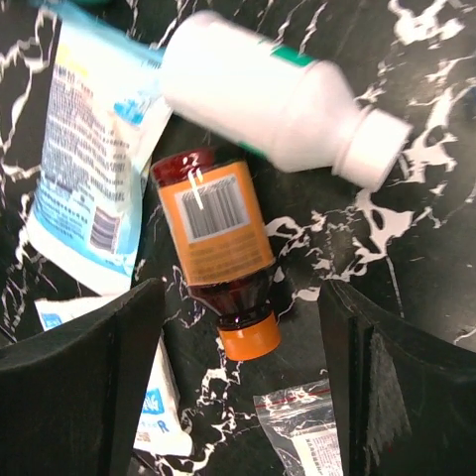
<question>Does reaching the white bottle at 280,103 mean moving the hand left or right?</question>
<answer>The white bottle at 280,103 lies to the gripper's right.</answer>
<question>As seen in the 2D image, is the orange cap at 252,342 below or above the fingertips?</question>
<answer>In the 2D image, the orange cap at 252,342 is below the fingertips.</answer>
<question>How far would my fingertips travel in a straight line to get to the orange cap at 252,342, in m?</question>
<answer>The Euclidean distance from the gripper fingertips to the orange cap at 252,342 is 0.043 m.</answer>
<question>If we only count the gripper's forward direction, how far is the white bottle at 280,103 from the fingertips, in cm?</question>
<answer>Moving straight along its axis, the tool tip reaches the level of the white bottle at 280,103 after 5.0 cm.</answer>
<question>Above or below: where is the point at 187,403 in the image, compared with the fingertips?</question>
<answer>In the image, the point at 187,403 is below the fingertips.</answer>
